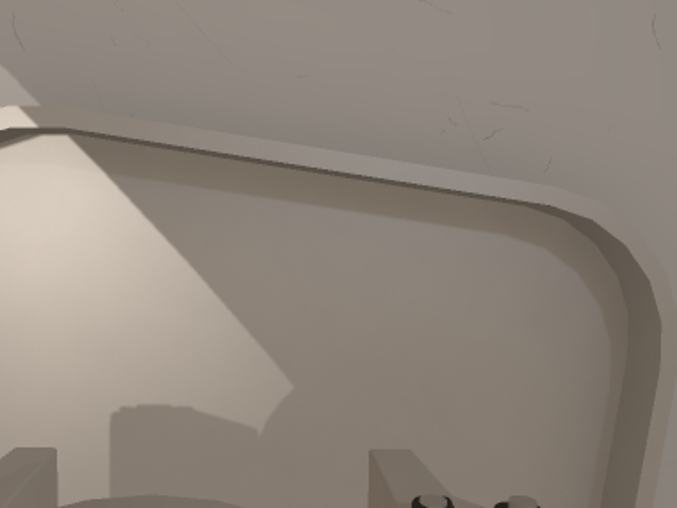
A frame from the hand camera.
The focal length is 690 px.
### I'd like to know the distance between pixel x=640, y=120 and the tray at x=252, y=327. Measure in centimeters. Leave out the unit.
14.6

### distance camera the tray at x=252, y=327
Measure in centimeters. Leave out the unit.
21.7

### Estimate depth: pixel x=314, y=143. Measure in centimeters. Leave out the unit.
22.1

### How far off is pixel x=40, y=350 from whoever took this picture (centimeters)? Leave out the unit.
20.6

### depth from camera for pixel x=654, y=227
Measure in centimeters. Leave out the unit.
24.4

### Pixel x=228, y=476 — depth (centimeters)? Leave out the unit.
21.9

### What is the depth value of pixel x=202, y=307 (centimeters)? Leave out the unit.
21.4

